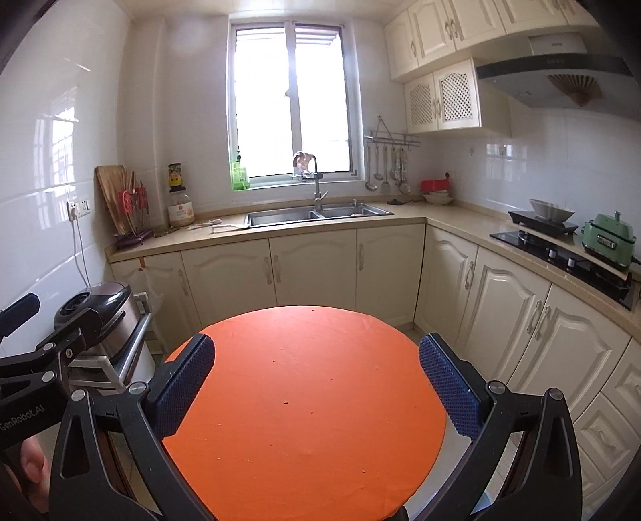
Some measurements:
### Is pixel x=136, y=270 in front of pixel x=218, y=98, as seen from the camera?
Yep.

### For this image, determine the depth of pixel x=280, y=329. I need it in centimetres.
58.0 centimeters.

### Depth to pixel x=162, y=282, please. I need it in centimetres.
106.4 centimeters.

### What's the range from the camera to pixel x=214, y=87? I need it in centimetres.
124.5 centimeters.

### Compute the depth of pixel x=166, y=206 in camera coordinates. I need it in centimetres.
136.0 centimeters.

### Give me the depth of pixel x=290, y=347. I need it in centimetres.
52.1 centimeters.

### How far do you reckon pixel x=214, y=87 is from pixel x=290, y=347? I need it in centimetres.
166.5 centimeters.

